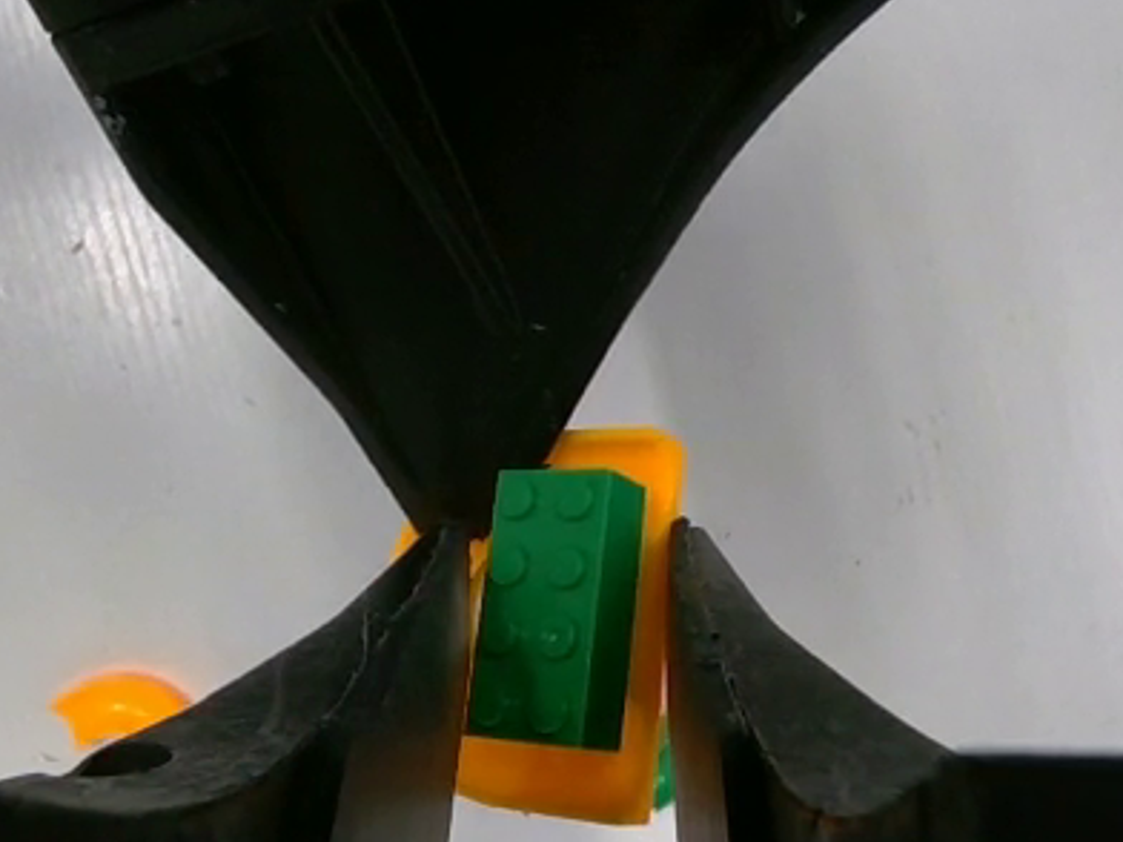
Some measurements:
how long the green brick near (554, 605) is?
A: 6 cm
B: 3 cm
B: 3 cm

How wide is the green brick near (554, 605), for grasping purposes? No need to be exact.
2 cm

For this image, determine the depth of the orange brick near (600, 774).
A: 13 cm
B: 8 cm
A: 13 cm

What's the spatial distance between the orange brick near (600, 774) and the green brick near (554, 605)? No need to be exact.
2 cm

